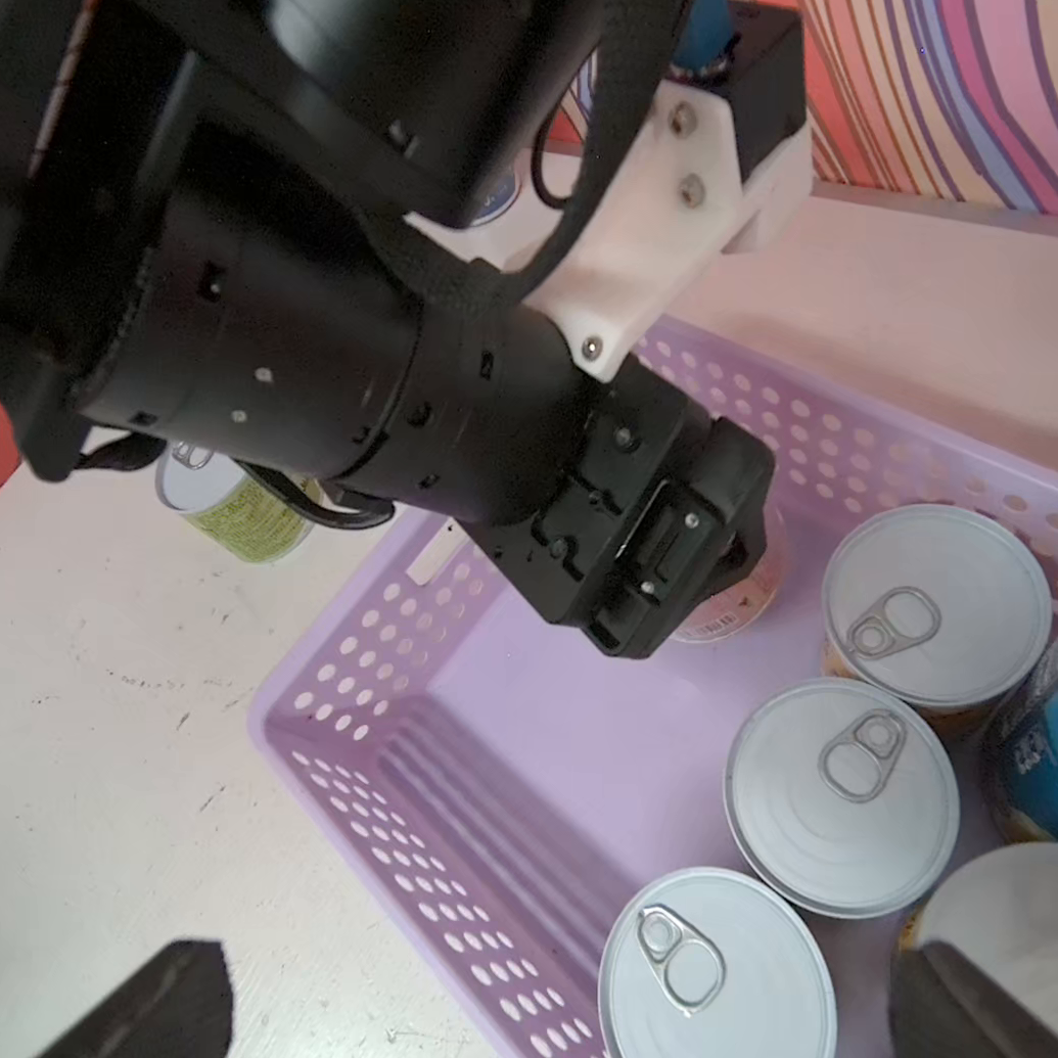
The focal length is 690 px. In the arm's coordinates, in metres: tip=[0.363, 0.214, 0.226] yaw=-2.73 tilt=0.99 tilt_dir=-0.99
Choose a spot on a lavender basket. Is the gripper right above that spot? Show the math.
Lavender basket: at (498, 766)
Spot straight below the gripper: (694, 994)
Error right in the image ~ -0.098 m
Error up in the image ~ 0.094 m
Image right, in the arm's axes = (cos(yaw), sin(yaw)) = (cos(-2.73), sin(-2.73)) = (-0.916, -0.400)
Image up, in the arm's axes = (-sin(yaw), cos(yaw)) = (0.400, -0.916)
Move = error right * image right + error up * image up = -0.098 * (-0.916, -0.400) + 0.094 * (0.400, -0.916) = (0.127, -0.047) m
Goal = tip + move = (0.363, 0.214) + (0.127, -0.047) = (0.490, 0.167) m
Length of the move = sqrt(0.127**2 + (-0.047)**2) = 0.135 m
Lined up (within 0.02 m)? 0.135 >= 0.02, so no
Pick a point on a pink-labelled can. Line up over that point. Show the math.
Pink-labelled can: at (750, 604)
Spot straight below the gripper: (694, 994)
Error right in the image ~ 0.033 m
Error up in the image ~ 0.141 m
Image right, in the arm's axes = (cos(yaw), sin(yaw)) = (cos(-2.73), sin(-2.73)) = (-0.916, -0.400)
Image up, in the arm's axes = (-sin(yaw), cos(yaw)) = (0.400, -0.916)
Move = error right * image right + error up * image up = 0.033 * (-0.916, -0.400) + 0.141 * (0.400, -0.916) = (0.026, -0.142) m
Goal = tip + move = (0.363, 0.214) + (0.026, -0.142) = (0.389, 0.072) m
Length of the move = sqrt(0.026**2 + (-0.142)**2) = 0.144 m
Lined up before moving (within 0.02 m)? 0.144 >= 0.02, so no
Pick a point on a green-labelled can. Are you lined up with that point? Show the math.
Green-labelled can: at (205, 485)
Spot straight below the gripper: (694, 994)
Error right in the image ~ -0.268 m
Error up in the image ~ 0.247 m
Image right, in the arm's axes = (cos(yaw), sin(yaw)) = (cos(-2.73), sin(-2.73)) = (-0.916, -0.400)
Image up, in the arm's axes = (-sin(yaw), cos(yaw)) = (0.400, -0.916)
Move = error right * image right + error up * image up = -0.268 * (-0.916, -0.400) + 0.247 * (0.400, -0.916) = (0.344, -0.119) m
Goal = tip + move = (0.363, 0.214) + (0.344, -0.119) = (0.707, 0.095) m
Length of the move = sqrt(0.344**2 + (-0.119)**2) = 0.364 m
Lined up (within 0.02 m)? 0.364 >= 0.02, so no
